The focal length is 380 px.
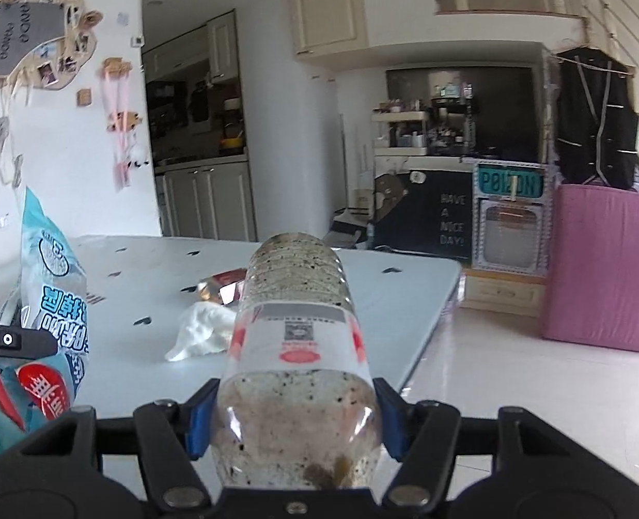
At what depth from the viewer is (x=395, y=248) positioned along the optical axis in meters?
2.31

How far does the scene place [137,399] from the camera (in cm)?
30.3

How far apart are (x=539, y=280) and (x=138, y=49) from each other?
2200 millimetres

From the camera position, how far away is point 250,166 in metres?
2.58

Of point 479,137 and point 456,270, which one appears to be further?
point 479,137

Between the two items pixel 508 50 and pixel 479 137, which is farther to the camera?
pixel 479 137

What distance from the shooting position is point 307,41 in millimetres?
2056

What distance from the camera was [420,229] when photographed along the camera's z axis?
2199 millimetres

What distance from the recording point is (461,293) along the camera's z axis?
22.27 inches

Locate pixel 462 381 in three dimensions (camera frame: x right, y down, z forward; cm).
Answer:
(60.2, 49.6, 147.5)

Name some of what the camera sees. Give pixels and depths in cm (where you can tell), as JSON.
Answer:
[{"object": "table", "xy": [395, 294], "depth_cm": 49.6}, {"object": "dirty clear plastic bottle", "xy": [297, 346]}, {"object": "shiny snack wrapper", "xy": [222, 289], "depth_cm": 49.6}, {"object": "tiled floor", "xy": [524, 387], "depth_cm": 136.9}, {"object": "cabinet", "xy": [502, 294], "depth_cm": 195.7}, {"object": "pink mattress", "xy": [612, 268], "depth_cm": 142.2}]

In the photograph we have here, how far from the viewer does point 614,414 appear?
1093 mm

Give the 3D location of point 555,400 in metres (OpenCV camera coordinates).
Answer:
(0.948, 0.538, 1.252)

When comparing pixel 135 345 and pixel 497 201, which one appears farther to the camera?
pixel 497 201

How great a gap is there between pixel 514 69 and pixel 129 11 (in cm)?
208.3

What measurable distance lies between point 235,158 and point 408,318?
2465 millimetres

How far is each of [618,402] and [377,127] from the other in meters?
1.99

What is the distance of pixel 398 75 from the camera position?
231.8cm
